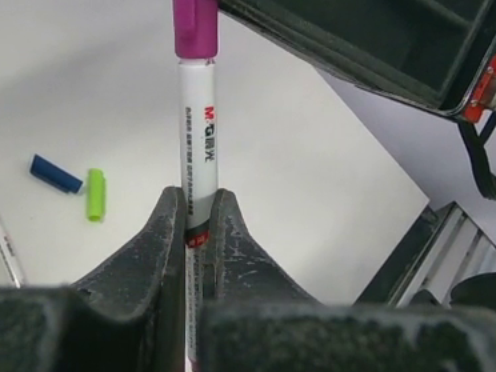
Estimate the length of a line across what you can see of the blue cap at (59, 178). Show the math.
True size ~ 4.2 cm
Edges: (31, 162), (81, 191)
Size in pixels = sqrt((81 - 31)**2 + (191 - 162)**2) = 58 px
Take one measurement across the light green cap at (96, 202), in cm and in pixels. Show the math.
True size ~ 4.4 cm
Edges: (96, 168), (96, 222)
Size in pixels = 222 - 168 = 54 px
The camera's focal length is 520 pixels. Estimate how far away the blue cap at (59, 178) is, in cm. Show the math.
Distance from the camera = focal length * true size / size in pixels = 520 * 4.2 / 58 = 37.7 cm
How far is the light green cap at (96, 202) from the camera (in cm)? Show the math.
Distance from the camera = focal length * true size / size in pixels = 520 * 4.4 / 54 = 42.4 cm
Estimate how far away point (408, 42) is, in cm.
15.2
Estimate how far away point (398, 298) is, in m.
0.535
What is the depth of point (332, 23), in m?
0.139
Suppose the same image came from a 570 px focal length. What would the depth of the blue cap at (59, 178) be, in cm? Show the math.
Distance from the camera = focal length * true size / size in pixels = 570 * 4.2 / 58 = 41.3 cm
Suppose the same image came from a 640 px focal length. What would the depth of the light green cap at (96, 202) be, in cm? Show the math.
Distance from the camera = focal length * true size / size in pixels = 640 * 4.4 / 54 = 52.1 cm
